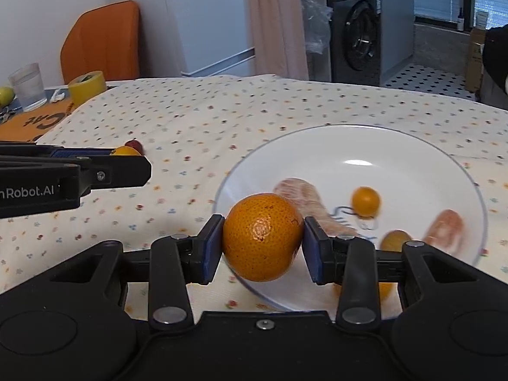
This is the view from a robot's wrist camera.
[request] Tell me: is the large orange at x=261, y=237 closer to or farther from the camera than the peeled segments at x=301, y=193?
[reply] closer
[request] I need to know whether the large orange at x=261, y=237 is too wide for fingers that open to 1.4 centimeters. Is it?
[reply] yes
